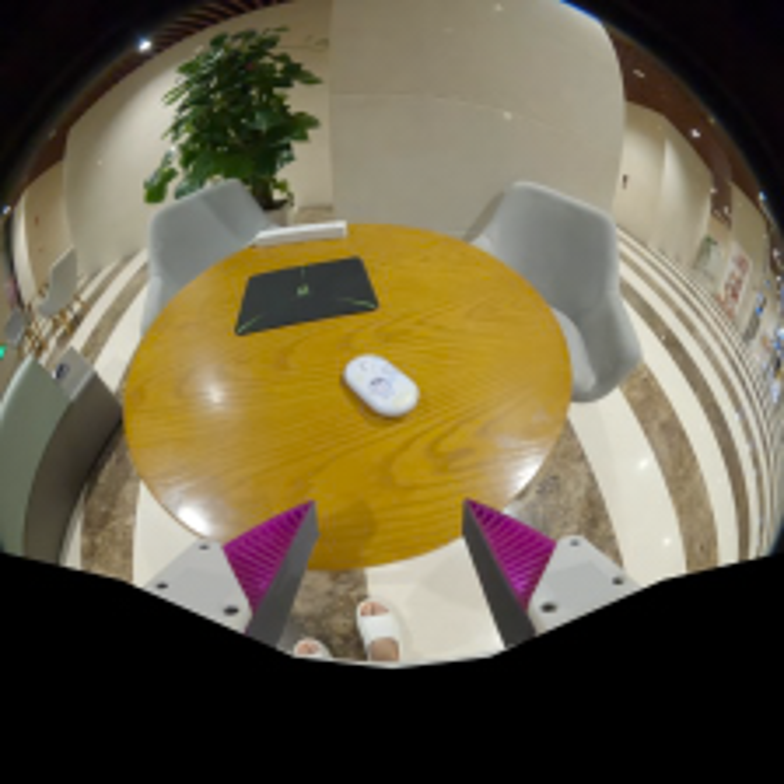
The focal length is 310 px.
How wide is the white computer mouse seen at x=379, y=386, so I know how far to open the claw? A rough figure will do.
About 6 cm
Compute the norm of the vector from the round wooden table seen at x=246, y=421 to the white computer mouse seen at x=379, y=386. A rough figure will do.
About 17 cm
i need the depth for the round wooden table seen at x=246, y=421
A rough figure will do.
About 35 cm
